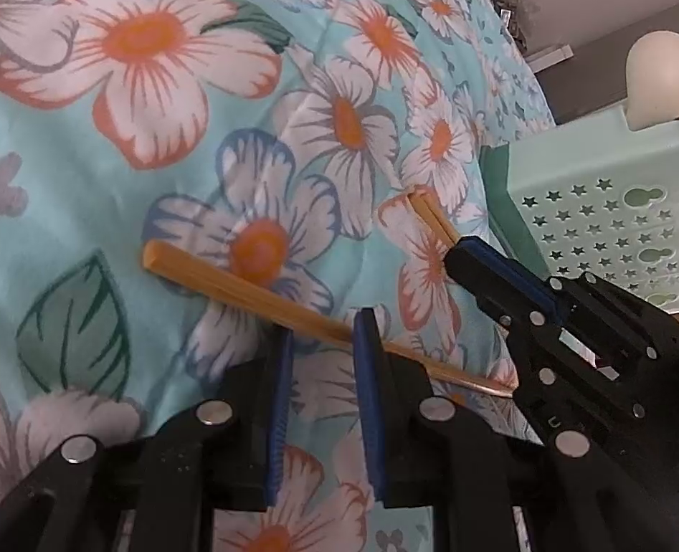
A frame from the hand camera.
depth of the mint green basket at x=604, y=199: 216 millimetres
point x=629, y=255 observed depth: 243 millimetres
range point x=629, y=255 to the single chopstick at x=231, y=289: 261 millimetres
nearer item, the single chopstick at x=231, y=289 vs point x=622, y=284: the single chopstick at x=231, y=289
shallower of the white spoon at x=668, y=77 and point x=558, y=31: the white spoon at x=668, y=77
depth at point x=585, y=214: 232 millimetres
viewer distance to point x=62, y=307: 70 millimetres
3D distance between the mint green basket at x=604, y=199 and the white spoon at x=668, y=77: 81 millimetres
